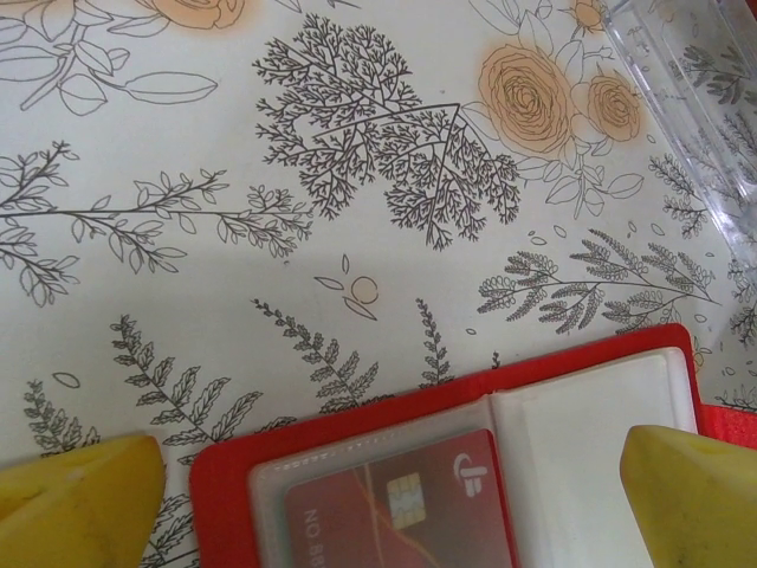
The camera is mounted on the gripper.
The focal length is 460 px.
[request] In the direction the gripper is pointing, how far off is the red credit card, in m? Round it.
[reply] 0.01 metres ahead.
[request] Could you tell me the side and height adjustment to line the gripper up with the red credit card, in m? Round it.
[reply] Shift it 0.01 metres to the right and 0.03 metres down.
